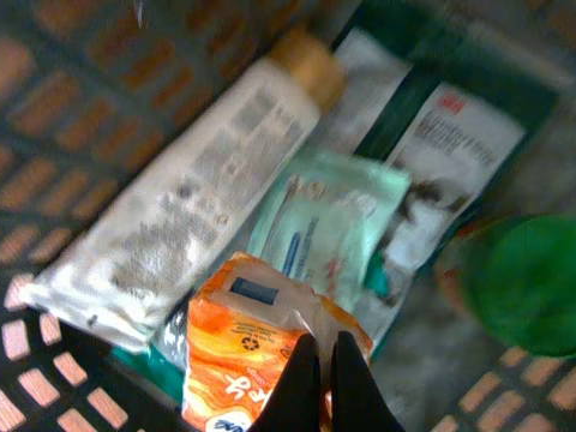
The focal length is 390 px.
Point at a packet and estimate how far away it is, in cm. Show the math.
Position in the image: (335, 196)
Edges: (269, 193), (377, 242)
Apparent span = √((377 - 269)² + (242 - 193)²) = 119 px
Physical span ≈ 7.2 cm
Distance from the camera = focal length × physical span / apparent span = 390 × 7.2 / 119 = 23.6 cm
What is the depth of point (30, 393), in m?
0.198
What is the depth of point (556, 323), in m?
0.177
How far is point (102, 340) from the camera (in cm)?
24.0
